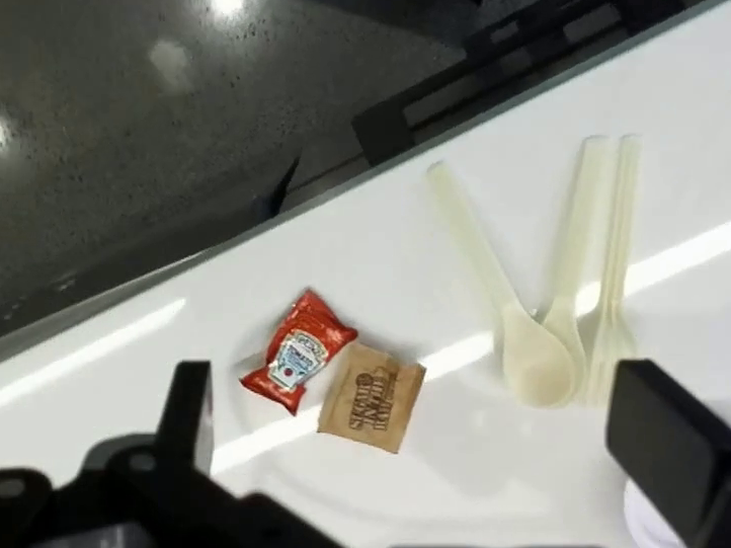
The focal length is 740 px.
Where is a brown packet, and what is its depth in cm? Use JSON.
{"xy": [374, 399], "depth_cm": 42.0}
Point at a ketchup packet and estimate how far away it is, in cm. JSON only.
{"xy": [301, 355], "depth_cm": 41.5}
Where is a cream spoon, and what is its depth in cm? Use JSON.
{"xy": [541, 365], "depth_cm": 40.6}
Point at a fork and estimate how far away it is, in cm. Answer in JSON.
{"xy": [613, 328], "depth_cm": 40.0}
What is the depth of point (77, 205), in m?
1.285
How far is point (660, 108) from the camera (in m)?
0.376
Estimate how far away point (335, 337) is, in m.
0.412
